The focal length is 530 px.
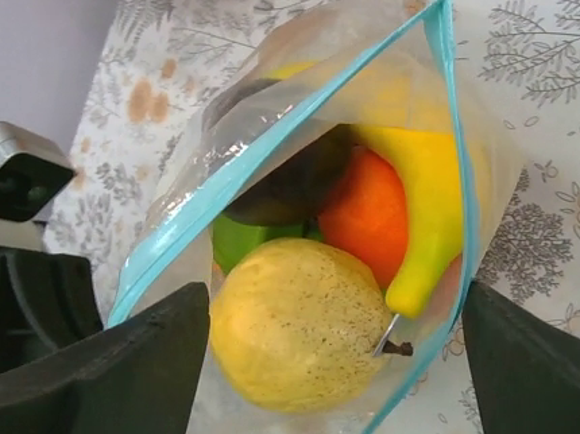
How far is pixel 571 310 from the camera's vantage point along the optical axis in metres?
0.243

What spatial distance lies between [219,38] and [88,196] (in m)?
0.257

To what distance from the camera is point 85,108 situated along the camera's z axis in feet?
2.131

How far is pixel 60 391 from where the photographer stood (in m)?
0.076

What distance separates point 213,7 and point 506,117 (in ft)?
1.005

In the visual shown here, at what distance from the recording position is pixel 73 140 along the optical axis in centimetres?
70.1

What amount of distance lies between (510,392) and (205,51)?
1.440ft

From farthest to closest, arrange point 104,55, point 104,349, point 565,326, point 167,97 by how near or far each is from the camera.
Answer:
point 104,55
point 167,97
point 565,326
point 104,349

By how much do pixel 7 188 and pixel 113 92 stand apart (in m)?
0.362

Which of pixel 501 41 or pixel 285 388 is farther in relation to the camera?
pixel 501 41

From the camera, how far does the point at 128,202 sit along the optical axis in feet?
1.814

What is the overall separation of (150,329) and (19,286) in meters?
0.166

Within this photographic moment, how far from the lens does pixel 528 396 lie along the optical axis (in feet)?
0.307

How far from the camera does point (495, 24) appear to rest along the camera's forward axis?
28.7cm

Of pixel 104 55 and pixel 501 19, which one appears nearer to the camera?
pixel 501 19

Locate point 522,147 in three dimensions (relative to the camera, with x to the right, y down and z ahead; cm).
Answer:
(12.2, -3.7, 26.8)

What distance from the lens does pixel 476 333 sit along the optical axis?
0.130 metres

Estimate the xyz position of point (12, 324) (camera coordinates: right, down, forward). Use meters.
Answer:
(-0.125, 0.049, 0.250)

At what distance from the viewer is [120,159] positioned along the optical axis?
22.59 inches

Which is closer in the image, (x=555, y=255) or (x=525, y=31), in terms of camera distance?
(x=555, y=255)

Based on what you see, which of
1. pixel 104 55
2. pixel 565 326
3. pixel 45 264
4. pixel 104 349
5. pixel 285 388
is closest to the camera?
pixel 104 349

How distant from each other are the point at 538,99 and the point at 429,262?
0.469 ft

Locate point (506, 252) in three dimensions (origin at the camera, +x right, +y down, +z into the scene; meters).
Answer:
(0.114, 0.019, 0.269)
